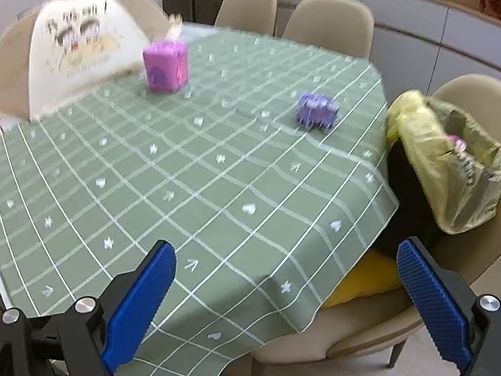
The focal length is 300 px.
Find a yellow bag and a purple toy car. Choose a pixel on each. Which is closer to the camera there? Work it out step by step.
Yellow bag: at (453, 166), depth ≈ 36.9 cm
Purple toy car: at (316, 110), depth ≈ 47.2 cm
Depths: 36.9 < 47.2
Closer to the camera: yellow bag
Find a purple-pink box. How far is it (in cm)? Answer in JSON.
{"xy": [166, 68], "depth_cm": 53.4}
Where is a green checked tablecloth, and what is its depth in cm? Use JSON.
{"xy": [172, 185], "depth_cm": 37.3}
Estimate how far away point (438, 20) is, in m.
1.083
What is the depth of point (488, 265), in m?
0.415
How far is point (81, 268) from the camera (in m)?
0.260
